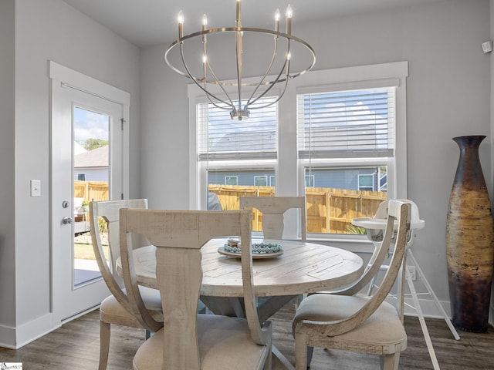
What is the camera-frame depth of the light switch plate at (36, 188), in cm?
263.7
